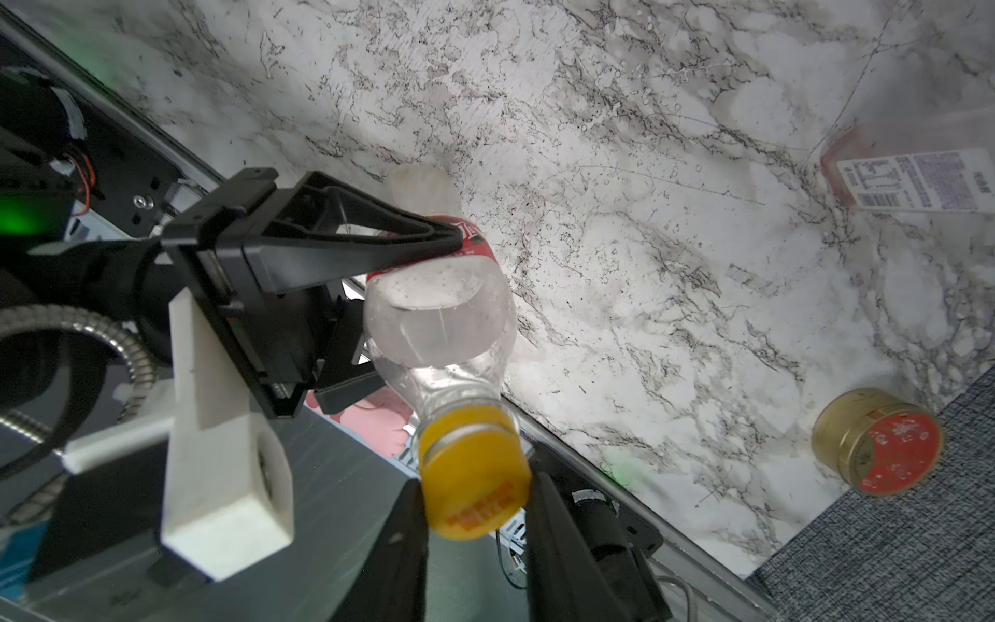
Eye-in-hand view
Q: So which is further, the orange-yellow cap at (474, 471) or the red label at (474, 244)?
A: The red label.
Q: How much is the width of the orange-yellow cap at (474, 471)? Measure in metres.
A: About 0.026 metres.
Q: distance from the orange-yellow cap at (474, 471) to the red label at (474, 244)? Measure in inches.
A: About 4.0 inches.
